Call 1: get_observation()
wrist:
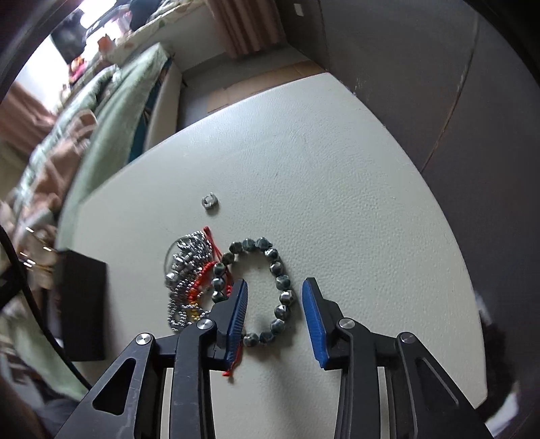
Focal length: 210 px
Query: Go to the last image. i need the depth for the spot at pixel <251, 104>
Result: 19.4 cm
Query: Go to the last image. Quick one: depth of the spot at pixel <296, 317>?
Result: 11.7 cm
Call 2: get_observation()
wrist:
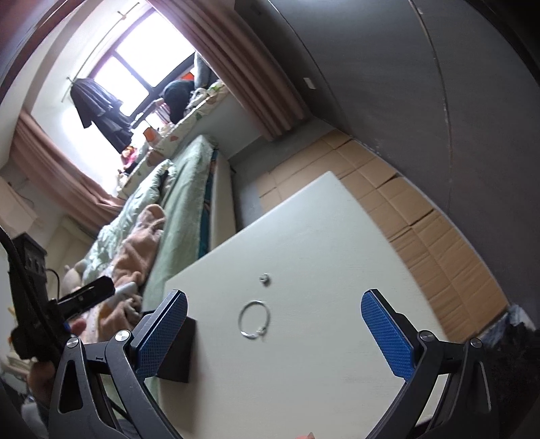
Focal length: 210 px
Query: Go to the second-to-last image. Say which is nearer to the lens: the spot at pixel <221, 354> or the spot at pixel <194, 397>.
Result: The spot at pixel <194, 397>
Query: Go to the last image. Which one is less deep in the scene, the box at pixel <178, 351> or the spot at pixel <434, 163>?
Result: The box at pixel <178, 351>
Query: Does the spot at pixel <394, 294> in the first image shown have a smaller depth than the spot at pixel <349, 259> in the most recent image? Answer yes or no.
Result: Yes
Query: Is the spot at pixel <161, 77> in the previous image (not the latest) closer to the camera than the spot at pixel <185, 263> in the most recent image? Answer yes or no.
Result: No
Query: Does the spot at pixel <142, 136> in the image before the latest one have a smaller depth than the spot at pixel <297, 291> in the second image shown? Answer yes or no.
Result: No
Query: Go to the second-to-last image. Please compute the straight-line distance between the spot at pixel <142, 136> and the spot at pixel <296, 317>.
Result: 69.7 cm
